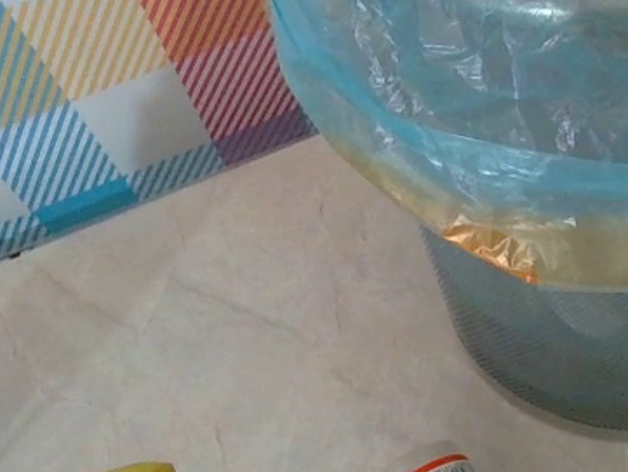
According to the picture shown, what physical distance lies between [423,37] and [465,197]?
47mm

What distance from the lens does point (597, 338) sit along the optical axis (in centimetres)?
27.1

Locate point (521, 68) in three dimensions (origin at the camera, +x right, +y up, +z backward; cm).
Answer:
(5.0, 4.0, -16.0)

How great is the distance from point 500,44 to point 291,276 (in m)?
0.349

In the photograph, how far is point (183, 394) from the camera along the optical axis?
455mm

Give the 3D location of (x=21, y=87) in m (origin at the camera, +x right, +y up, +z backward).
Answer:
(-0.227, 0.116, -0.564)

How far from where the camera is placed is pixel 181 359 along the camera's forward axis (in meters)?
0.474

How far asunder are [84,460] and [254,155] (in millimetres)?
323

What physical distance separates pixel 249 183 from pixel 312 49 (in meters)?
0.366

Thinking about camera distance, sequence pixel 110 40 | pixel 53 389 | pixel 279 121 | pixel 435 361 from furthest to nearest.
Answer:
pixel 279 121
pixel 110 40
pixel 53 389
pixel 435 361

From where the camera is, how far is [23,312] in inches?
21.51

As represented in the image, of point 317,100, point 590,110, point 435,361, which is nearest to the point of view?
point 590,110

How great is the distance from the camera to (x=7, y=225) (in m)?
0.652

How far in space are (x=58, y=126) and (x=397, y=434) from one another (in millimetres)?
388

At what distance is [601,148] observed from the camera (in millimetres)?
164

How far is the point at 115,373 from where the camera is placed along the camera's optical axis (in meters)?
0.482

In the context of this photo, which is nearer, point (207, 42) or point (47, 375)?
point (47, 375)

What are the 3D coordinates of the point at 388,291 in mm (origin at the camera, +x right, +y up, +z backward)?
(51, -38, -462)

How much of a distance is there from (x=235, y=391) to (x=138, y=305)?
0.117m

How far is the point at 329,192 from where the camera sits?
53.8 cm

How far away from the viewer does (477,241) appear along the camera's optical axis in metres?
0.199

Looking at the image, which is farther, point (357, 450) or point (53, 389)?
point (53, 389)

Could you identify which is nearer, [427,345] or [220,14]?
[427,345]
